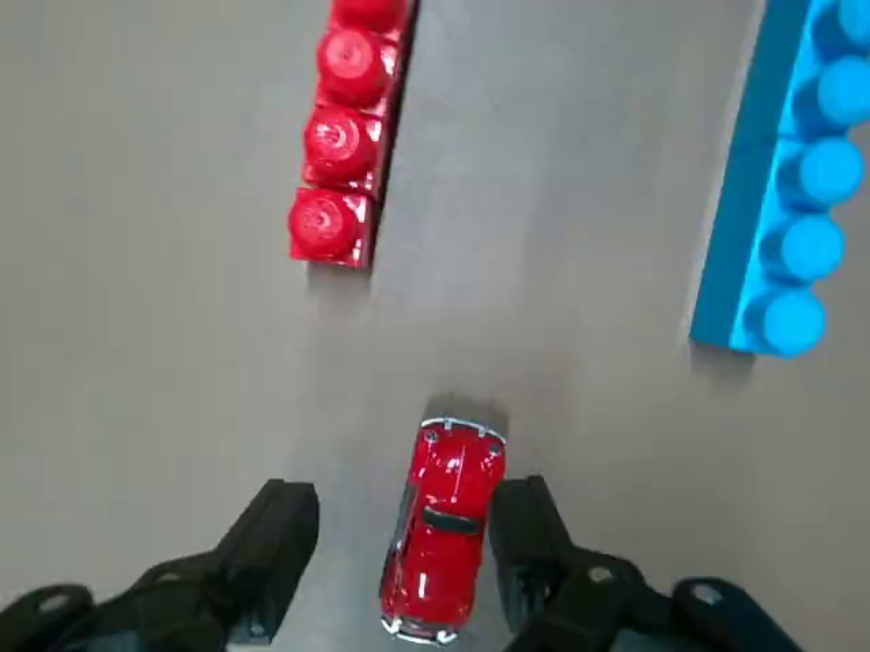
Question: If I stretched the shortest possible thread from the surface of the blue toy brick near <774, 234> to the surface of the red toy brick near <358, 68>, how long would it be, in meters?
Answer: About 0.163 m

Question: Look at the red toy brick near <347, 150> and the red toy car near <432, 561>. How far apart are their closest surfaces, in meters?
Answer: About 0.105 m

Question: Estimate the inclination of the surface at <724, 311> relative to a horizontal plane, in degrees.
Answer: About 88 degrees

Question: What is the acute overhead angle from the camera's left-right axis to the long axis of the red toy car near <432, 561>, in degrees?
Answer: About 75 degrees

